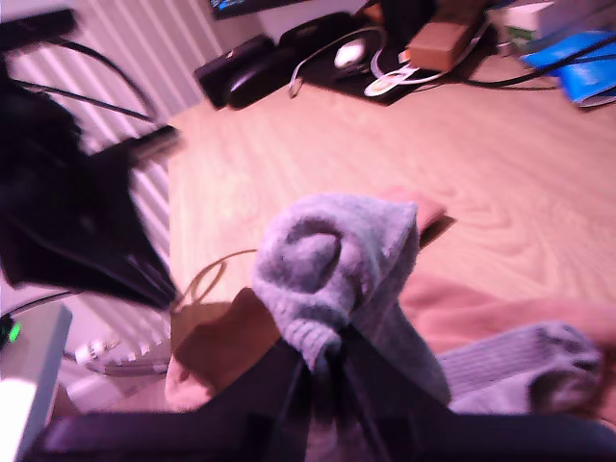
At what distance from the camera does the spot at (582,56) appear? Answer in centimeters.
Around 41.0 centimeters
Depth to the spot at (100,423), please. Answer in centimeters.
Around 5.6 centimeters
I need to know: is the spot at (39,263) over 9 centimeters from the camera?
Yep
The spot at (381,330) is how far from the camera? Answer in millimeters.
Around 132 millimeters
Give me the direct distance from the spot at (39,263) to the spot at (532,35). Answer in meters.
Around 0.488 meters
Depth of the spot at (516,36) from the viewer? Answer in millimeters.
Around 484 millimeters
